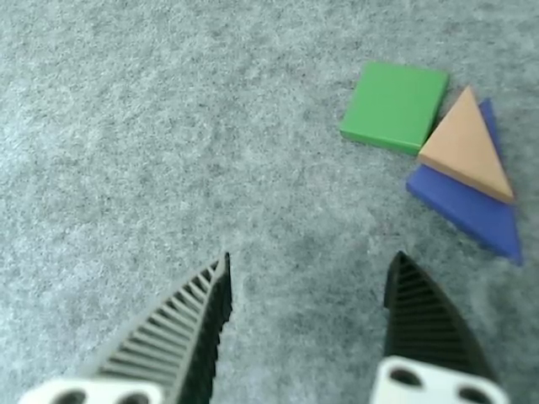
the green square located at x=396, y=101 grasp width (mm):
35
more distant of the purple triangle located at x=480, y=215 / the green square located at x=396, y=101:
green square
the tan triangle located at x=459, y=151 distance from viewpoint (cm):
14.2
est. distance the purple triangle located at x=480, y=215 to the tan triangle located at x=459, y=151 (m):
0.025
